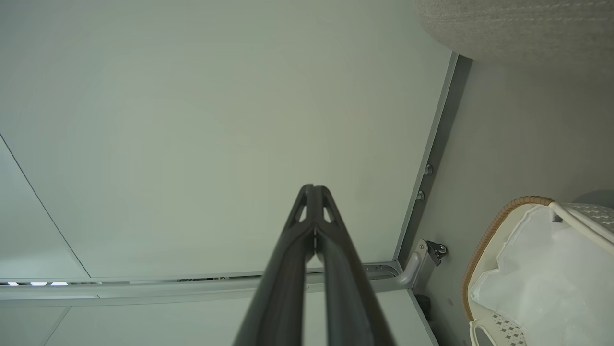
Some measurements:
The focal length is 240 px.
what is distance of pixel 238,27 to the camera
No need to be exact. about 0.52 m
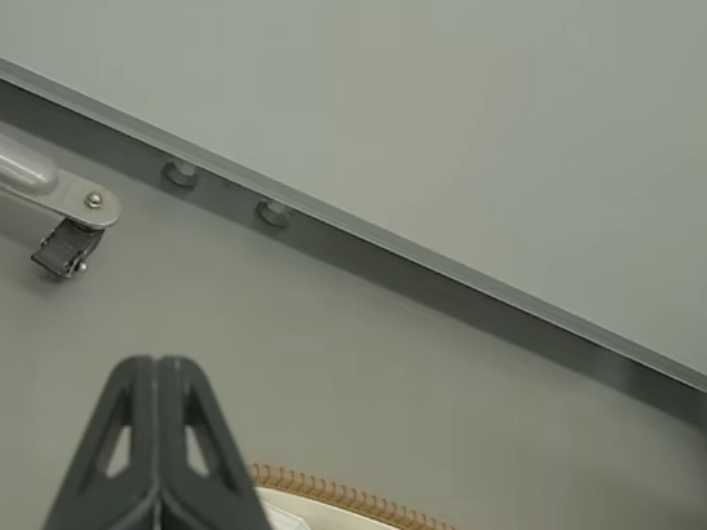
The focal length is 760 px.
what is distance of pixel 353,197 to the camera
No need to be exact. about 0.73 m
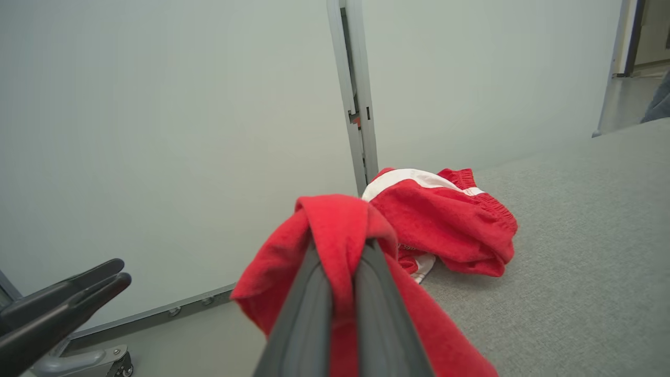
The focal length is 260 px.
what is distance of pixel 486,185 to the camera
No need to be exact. about 0.46 m
